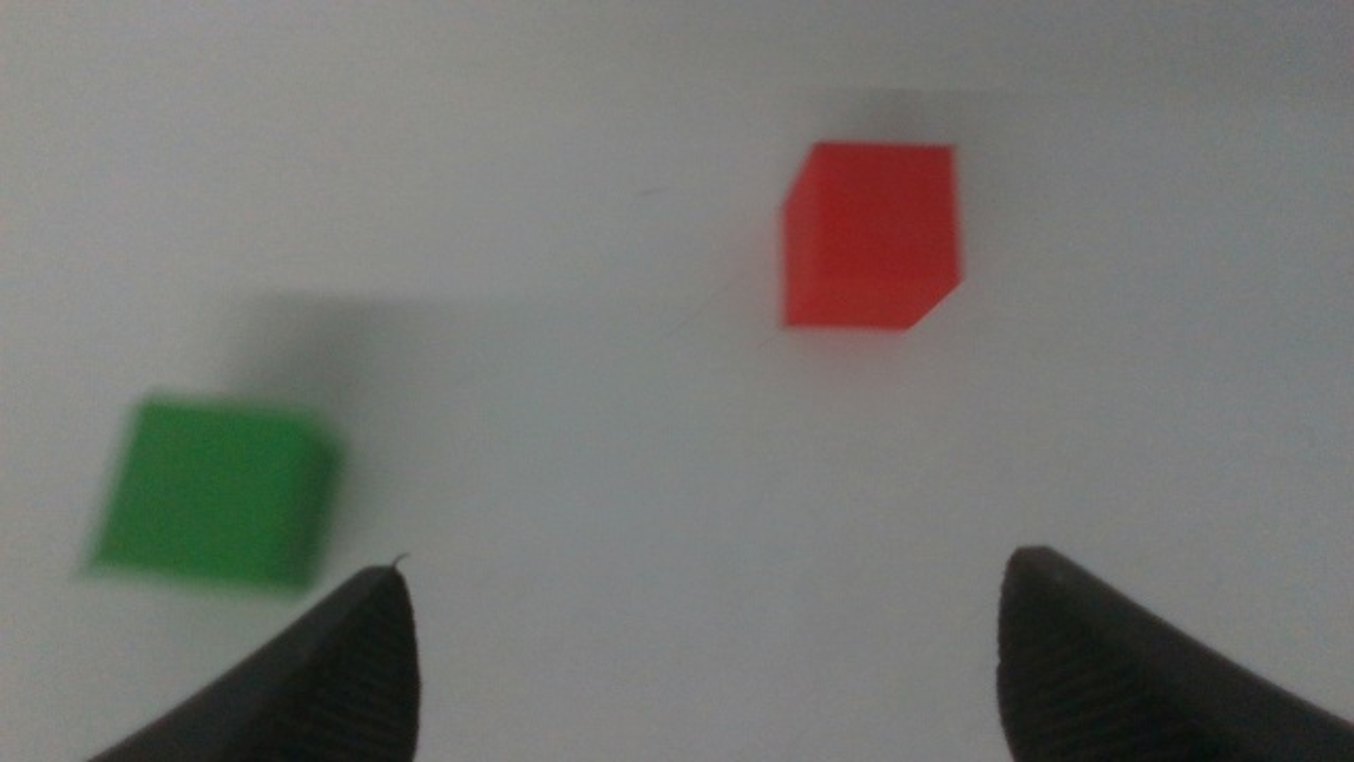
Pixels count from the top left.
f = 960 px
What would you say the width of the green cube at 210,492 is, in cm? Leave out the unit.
6.5

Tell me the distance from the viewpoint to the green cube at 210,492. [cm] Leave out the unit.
27.9

